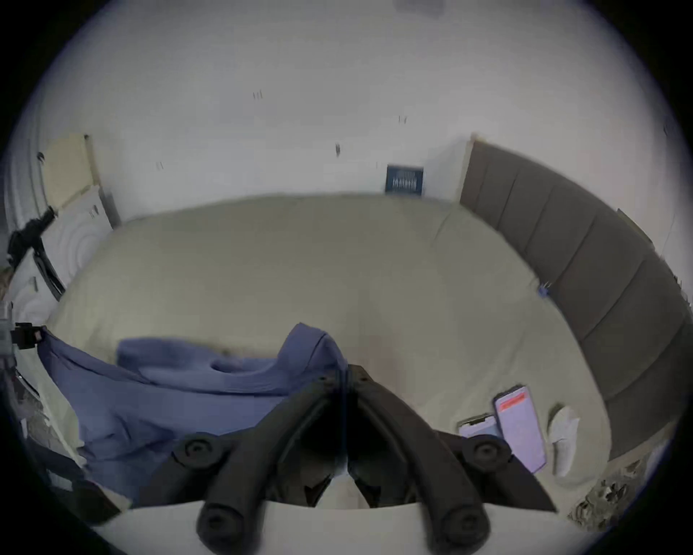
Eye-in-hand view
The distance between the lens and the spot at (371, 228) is 24.9 in.
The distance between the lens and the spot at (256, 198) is 35.2 in.
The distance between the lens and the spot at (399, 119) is 26.8 in.
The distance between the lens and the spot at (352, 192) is 35.7 in.
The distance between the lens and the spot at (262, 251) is 21.9 in.
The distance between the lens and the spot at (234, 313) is 15.2 in.
